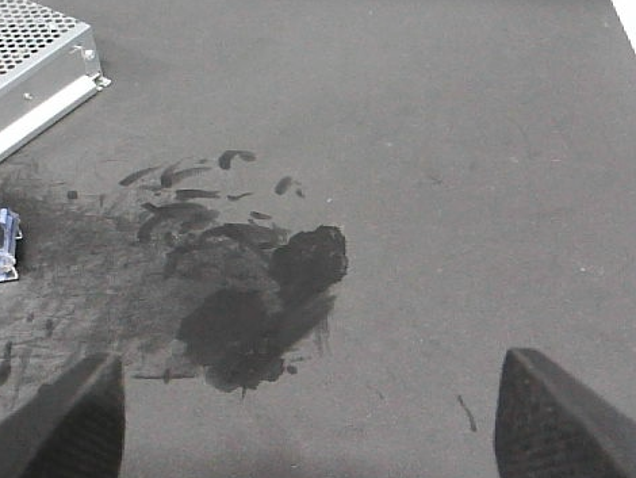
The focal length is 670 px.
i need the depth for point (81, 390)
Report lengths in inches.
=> That's 3.9 in.
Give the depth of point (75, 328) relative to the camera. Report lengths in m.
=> Roughly 0.314 m.
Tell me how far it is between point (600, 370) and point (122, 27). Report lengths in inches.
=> Close to 15.0 in.
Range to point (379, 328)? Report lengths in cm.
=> I'd estimate 32.0 cm.
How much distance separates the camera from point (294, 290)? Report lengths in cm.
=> Its depth is about 33.3 cm.
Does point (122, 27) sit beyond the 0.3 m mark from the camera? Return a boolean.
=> True
